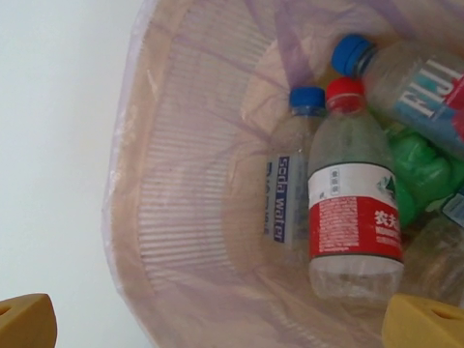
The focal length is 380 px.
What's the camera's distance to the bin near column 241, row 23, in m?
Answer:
Around 0.271 m.
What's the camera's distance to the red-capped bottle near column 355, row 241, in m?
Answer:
Around 0.244 m.
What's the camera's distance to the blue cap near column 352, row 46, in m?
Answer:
Around 0.291 m.
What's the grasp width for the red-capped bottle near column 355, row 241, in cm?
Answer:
Somewhere near 5.9 cm.
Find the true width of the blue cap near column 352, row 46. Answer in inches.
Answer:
Around 0.8 in, I'd say.
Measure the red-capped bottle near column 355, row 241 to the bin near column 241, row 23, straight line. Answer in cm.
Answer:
Best guess: 16.9 cm.
